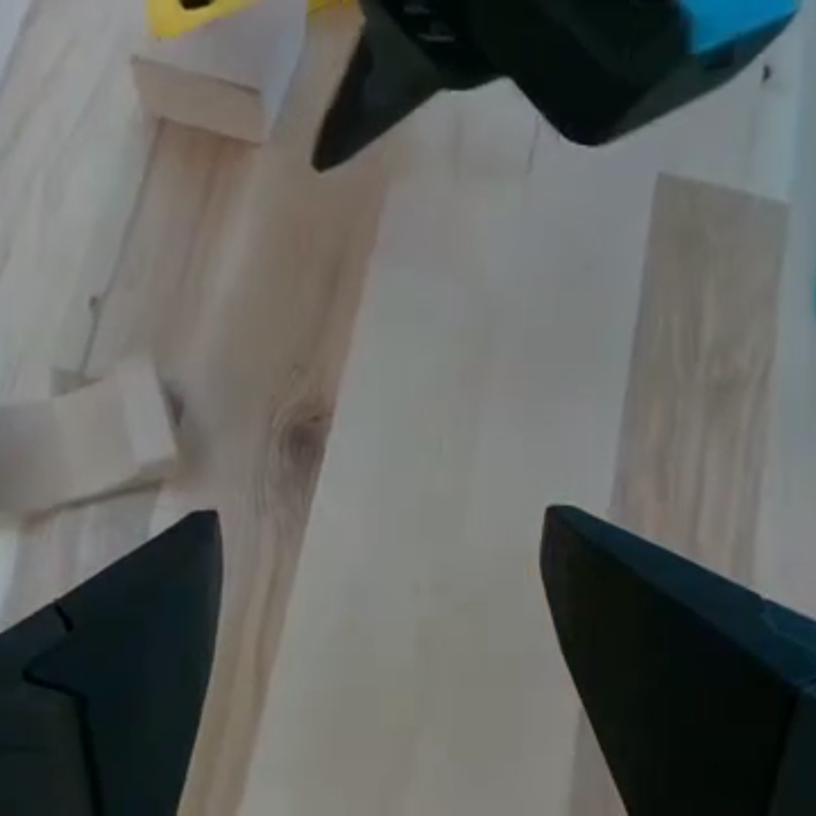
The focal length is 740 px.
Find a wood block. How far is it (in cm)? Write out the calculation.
Position in the image: (30, 456)
Endpoints: (40, 401), (68, 504)
Size in the image = sqrt((68 - 40)^2 + (504 - 401)^2) = 107 px
Real size: about 3.0 cm
Distance = focal length * real size / size in the image = 740 * 3.0 / 107 = 20.7 cm
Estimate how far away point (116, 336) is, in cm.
22.3
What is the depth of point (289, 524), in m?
0.21
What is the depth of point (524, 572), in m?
0.21
